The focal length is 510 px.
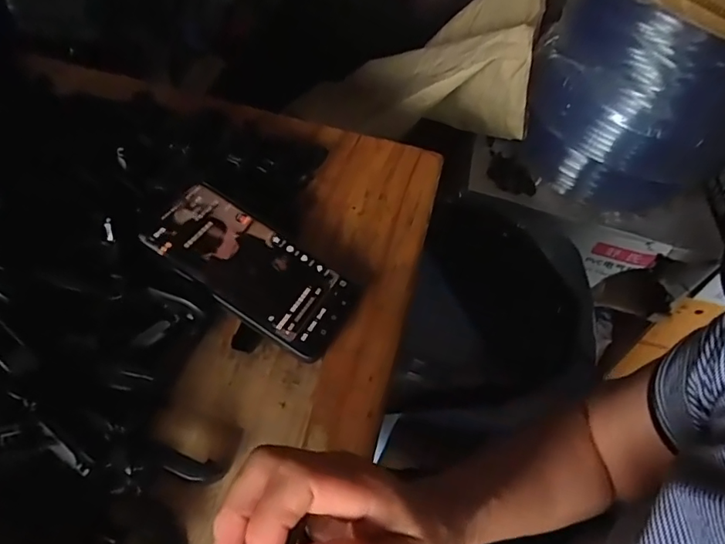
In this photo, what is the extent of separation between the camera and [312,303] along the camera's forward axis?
0.38 metres

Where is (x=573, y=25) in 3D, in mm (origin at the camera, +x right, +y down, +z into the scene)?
(309, -363, 753)

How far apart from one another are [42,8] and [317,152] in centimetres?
49.8

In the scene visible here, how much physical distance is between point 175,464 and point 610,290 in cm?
89.0

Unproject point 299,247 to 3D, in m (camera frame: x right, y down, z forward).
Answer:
(-0.051, -0.020, 0.410)

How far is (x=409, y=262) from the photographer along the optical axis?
443 mm

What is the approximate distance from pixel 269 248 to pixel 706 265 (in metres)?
0.84

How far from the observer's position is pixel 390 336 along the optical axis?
39.1cm

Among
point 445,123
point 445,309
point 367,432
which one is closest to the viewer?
point 367,432

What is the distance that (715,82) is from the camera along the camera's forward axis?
676 millimetres

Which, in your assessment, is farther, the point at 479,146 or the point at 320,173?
the point at 479,146

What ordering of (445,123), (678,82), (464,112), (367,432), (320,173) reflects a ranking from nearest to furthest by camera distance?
(367,432)
(320,173)
(678,82)
(464,112)
(445,123)

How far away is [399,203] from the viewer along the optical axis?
1.608ft

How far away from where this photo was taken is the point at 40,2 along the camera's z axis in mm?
671

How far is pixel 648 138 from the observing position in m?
0.73

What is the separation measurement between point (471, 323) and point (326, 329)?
0.989 ft

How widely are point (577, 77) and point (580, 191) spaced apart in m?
0.20

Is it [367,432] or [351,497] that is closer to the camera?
[351,497]

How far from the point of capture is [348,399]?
1.166 ft

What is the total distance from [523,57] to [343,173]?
0.39 meters

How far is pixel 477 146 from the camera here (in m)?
0.95

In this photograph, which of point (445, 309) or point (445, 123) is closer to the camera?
point (445, 309)

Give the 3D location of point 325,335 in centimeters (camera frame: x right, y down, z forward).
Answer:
(-2.7, 4.5, 37.1)
